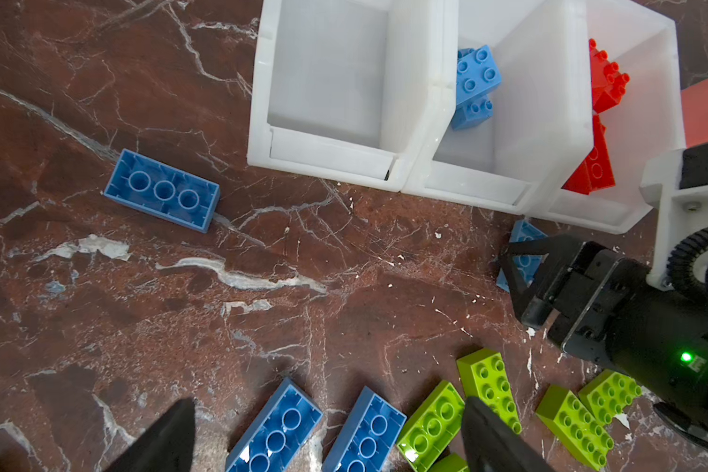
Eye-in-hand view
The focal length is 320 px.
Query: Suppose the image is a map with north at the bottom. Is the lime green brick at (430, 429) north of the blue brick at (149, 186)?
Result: yes
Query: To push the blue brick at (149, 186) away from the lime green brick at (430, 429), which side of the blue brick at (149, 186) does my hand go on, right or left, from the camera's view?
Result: right
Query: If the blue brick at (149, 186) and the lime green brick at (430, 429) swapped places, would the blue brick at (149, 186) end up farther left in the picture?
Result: no
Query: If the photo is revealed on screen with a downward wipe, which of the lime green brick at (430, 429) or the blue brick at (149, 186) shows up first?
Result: the blue brick
